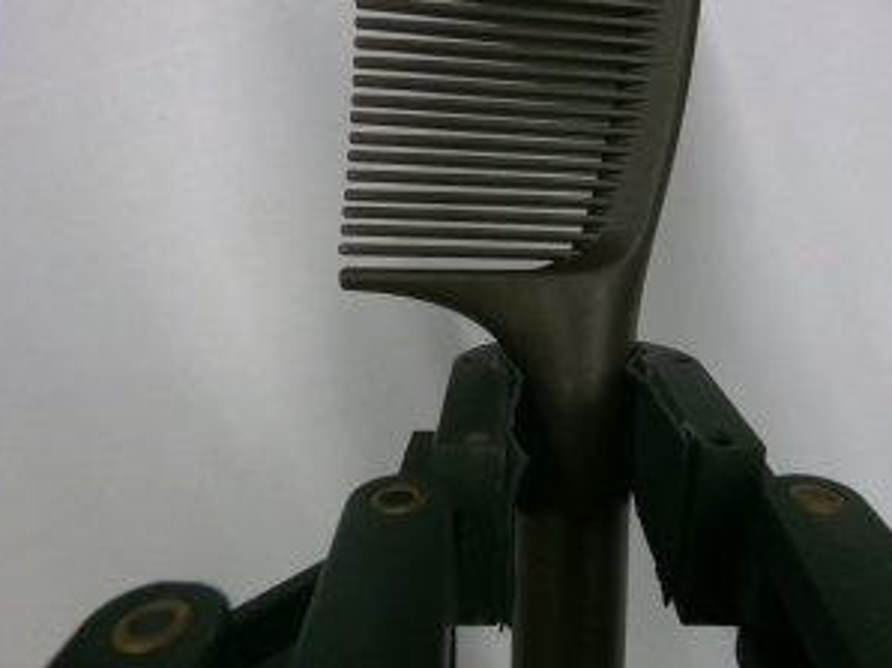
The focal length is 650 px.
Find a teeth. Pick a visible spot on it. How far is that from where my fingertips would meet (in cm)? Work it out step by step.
Where the fingertips would meet: pixel (568, 396), depth: about 11.2 cm
Teeth: pixel (498, 82), depth: about 8.3 cm
Ahead = object depth - fingertip depth = 8.3 - 11.2 = -2.9 cm
Right of the fingertips: about -1.1 cm
Down from the fingertips: about -4.2 cm
Straight-line distance = sqrt(ahead^2 + right^2 + down^2) = sqrt((-2.9)^2 + (-1.1)^2 + (-4.2)^2) = 5.2 cm
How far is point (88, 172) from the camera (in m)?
0.142
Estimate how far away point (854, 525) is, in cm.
6.3
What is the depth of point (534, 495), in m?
0.086
